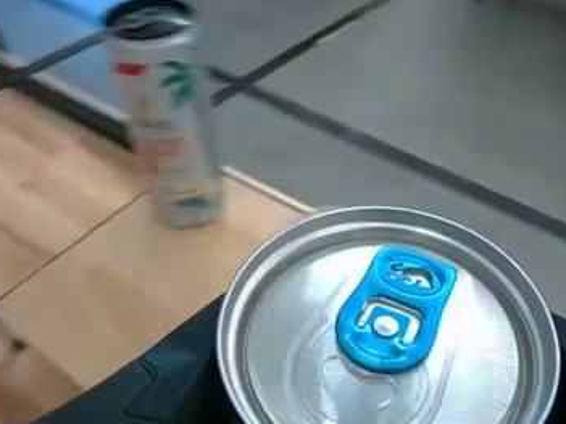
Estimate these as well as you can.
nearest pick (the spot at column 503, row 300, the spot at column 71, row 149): the spot at column 503, row 300
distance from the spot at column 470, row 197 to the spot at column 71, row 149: 144 centimeters
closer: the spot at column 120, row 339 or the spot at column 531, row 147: the spot at column 120, row 339
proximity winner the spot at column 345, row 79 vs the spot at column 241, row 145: the spot at column 241, row 145
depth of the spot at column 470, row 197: 177 centimeters
